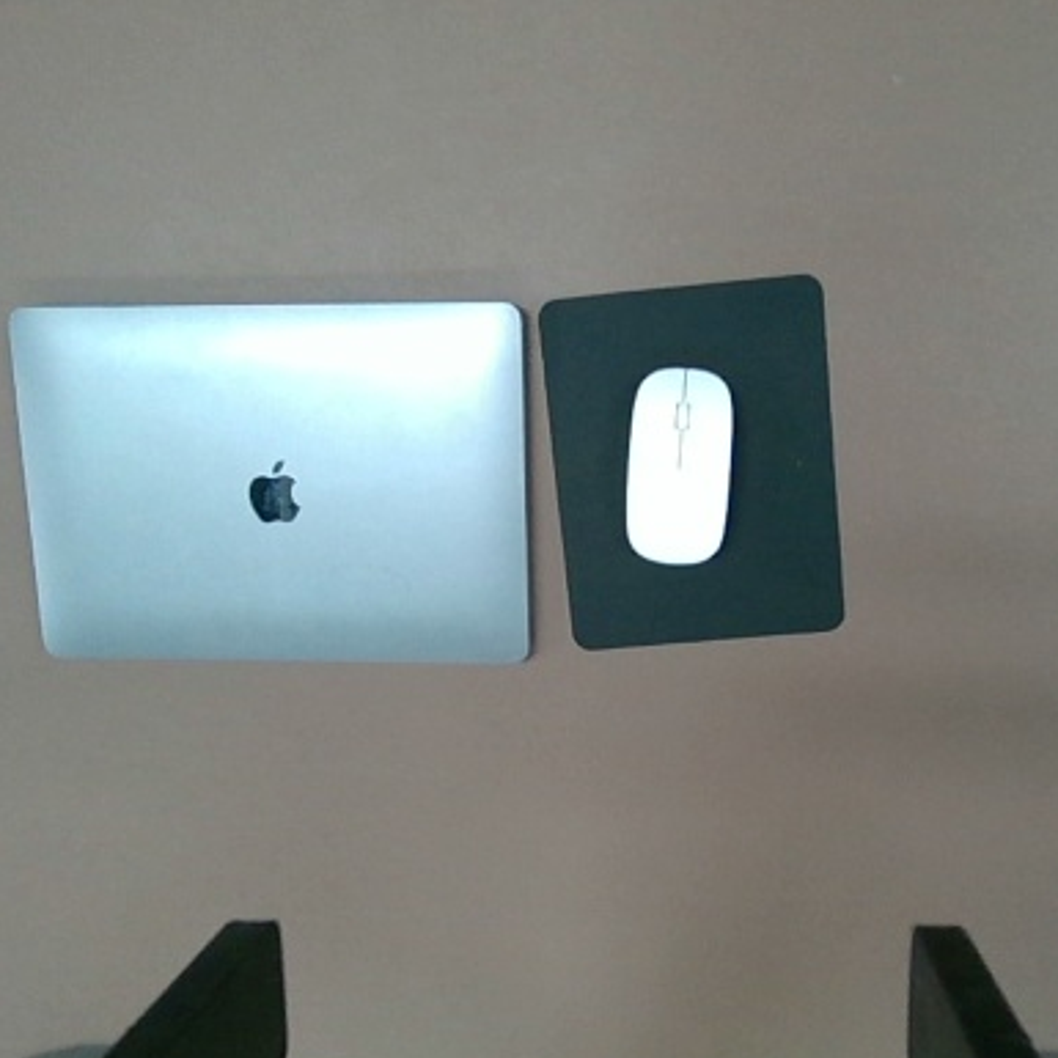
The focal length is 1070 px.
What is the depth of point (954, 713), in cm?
65.0
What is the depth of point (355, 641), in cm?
64.9
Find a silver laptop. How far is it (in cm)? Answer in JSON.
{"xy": [265, 482], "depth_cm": 63.1}
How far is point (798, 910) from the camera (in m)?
0.676
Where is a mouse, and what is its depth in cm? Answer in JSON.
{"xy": [682, 416], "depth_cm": 60.8}
